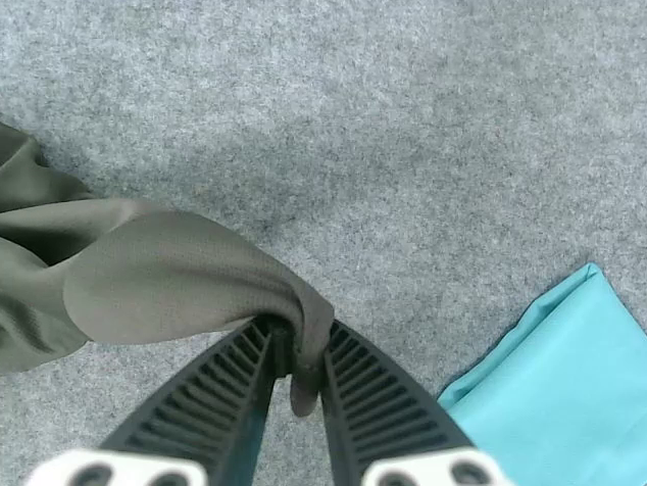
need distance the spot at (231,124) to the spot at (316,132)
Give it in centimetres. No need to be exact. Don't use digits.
five centimetres
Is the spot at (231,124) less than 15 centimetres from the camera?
no
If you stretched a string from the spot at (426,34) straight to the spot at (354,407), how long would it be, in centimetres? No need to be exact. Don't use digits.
twenty-seven centimetres
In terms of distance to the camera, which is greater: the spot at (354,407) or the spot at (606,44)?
the spot at (606,44)
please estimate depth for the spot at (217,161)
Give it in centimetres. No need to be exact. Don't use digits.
twenty-eight centimetres
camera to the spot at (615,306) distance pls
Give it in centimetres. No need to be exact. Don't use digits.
twenty-nine centimetres
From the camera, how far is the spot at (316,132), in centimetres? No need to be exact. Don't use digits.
twenty-eight centimetres
